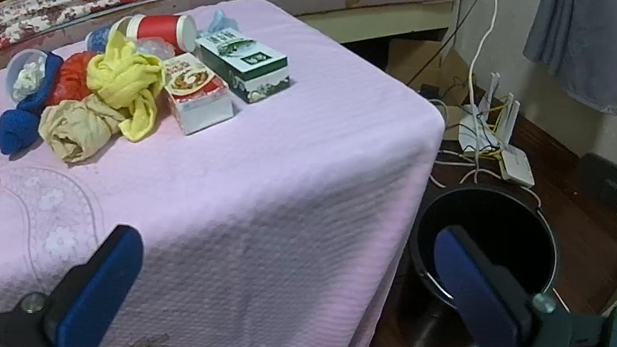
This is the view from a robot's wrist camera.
I'd like to know the width of the red-and-white box. Answer in centimetres. Just the number.
5.4

I'd like the distance from the camera to the red-and-white box. Answer in centimetres. Just the number.
30.4

Can you estimate how far the black bucket at 515,238 is from the red-and-white box at 198,96 in centimetres? Just the number.
54.0

distance camera the black bucket
Answer in centimetres. Just the number.
47.4

